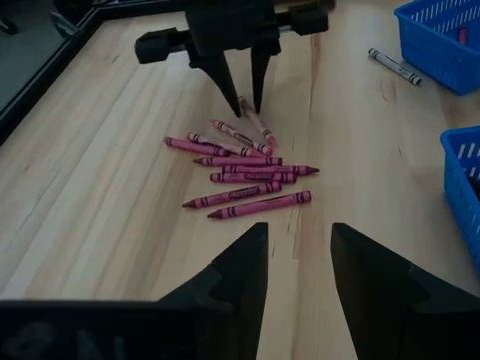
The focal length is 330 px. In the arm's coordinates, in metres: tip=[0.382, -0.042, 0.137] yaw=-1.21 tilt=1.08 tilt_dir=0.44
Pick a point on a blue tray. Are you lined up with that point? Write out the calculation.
Blue tray: at (473, 234)
Where the gripper would land if lowered vertically: (319, 349)
Offset right in the picture ≈ 0.105 m
Offset up in the picture ≈ 0.055 m
Picture right, in the arm's axes = (cos(yaw), sin(yaw)) = (cos(-1.21), sin(-1.21)) = (0.353, -0.936)
Picture up, in the arm's axes = (-sin(yaw), cos(yaw)) = (0.936, 0.353)
Move = offset right · picture right + offset up · picture up = 0.105 · (0.353, -0.936) + 0.055 · (0.936, 0.353) = (0.089, -0.079) m
New position = tip + move = (0.382, -0.042) + (0.089, -0.079) = (0.471, -0.121) m
Length of the move = √(0.089² + (-0.079)²) = 0.119 m
Lined up (within 0.02 m)? 0.119 ≥ 0.02, so no
